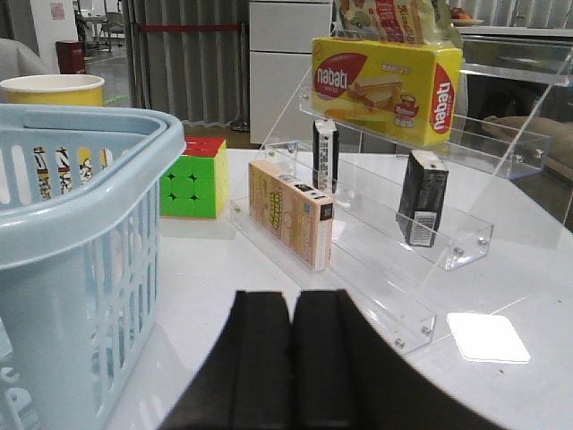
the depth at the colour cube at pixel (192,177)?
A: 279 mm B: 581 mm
B
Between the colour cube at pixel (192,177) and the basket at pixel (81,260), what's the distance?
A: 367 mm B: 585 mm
A
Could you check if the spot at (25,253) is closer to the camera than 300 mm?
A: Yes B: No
A
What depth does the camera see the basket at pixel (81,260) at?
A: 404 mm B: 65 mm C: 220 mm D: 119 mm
C
